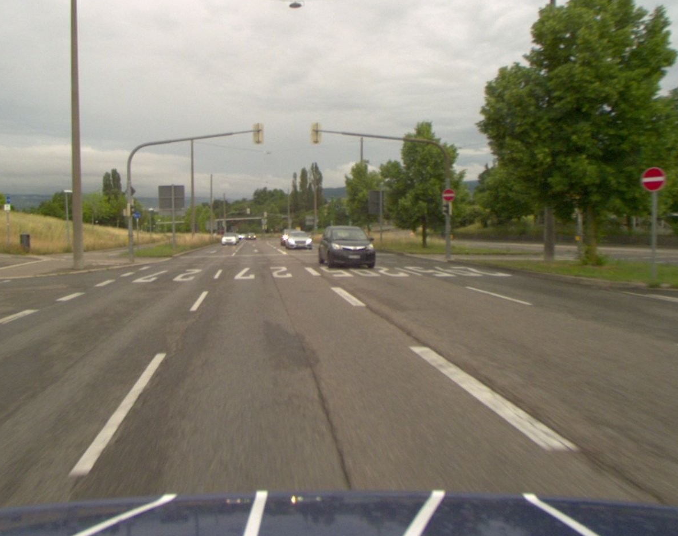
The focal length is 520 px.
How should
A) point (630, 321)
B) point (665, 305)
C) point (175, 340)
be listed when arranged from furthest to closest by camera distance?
point (665, 305) > point (630, 321) > point (175, 340)

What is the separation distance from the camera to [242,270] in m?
19.3

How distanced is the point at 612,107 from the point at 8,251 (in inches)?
1044

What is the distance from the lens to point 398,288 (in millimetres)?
14173

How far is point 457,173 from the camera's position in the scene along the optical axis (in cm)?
3715

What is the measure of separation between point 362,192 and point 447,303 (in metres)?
41.4

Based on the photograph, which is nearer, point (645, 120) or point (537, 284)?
point (537, 284)

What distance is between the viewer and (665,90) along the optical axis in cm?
1665

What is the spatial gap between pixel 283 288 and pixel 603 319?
7.48m

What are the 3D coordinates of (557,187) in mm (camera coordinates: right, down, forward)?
(6685, -2595, 17529)

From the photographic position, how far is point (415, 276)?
17601mm

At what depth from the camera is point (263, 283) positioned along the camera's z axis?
15.1m

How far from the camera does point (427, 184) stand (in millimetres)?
34270

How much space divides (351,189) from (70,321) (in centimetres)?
4322

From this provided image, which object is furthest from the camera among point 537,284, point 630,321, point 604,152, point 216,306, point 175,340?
point 604,152

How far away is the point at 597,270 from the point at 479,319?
1111 centimetres

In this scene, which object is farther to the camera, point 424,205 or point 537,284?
point 424,205

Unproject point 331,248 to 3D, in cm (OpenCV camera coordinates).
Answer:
(-44, -80, 2042)

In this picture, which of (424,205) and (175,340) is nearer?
(175,340)

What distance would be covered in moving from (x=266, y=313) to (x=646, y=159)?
43.2 feet

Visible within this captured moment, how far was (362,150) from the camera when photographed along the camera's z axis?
2327 inches

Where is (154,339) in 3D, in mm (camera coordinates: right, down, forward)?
(-2876, 1099, 7793)

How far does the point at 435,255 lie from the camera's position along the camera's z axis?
30360 millimetres
